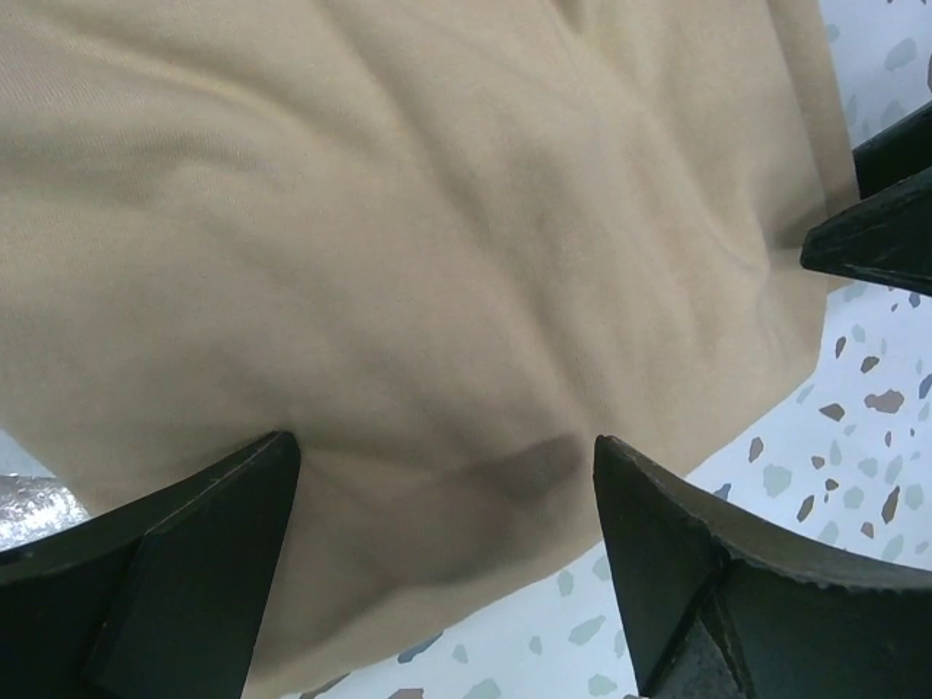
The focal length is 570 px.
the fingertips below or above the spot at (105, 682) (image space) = above
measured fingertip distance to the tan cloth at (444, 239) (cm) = 5.5
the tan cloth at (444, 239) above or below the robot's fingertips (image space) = above
